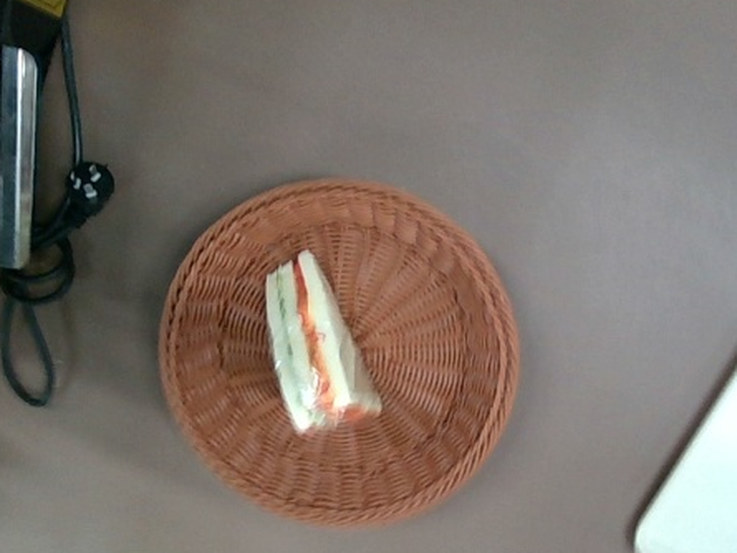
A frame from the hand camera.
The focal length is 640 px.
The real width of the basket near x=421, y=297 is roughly 29 cm.
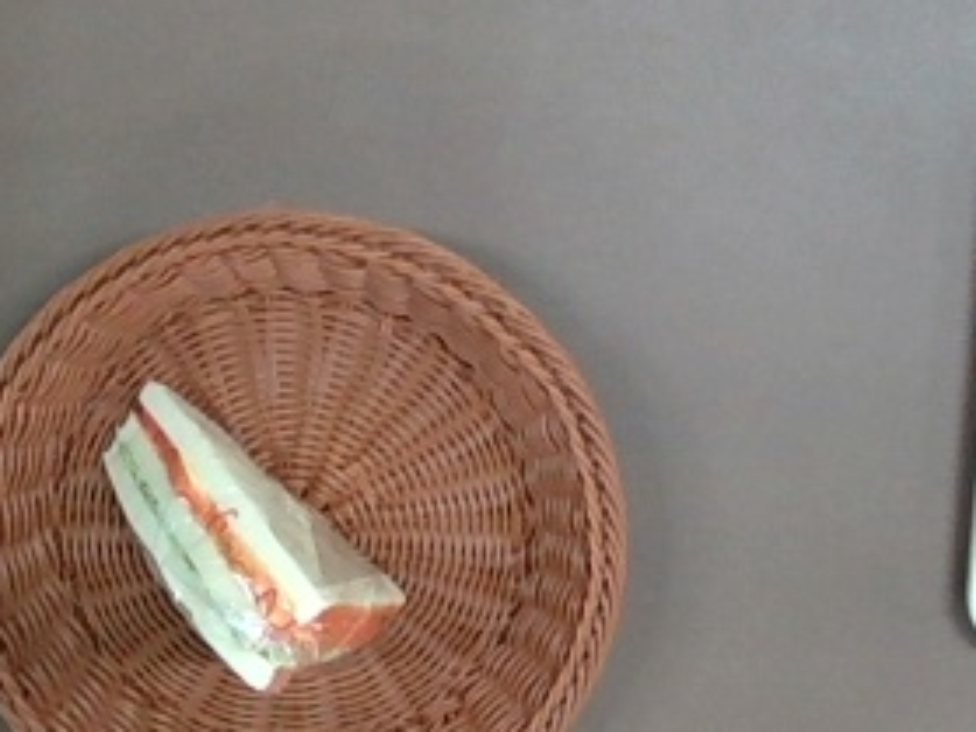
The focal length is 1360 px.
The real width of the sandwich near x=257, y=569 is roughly 7 cm.
